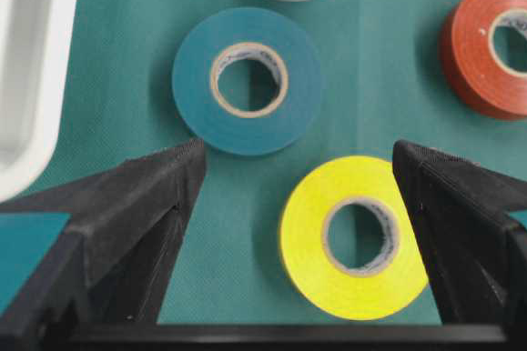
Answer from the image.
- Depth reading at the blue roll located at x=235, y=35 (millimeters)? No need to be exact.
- approximately 277mm
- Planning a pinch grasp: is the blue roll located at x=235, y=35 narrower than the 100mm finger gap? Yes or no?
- yes
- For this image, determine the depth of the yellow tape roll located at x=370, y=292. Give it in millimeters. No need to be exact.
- approximately 261mm
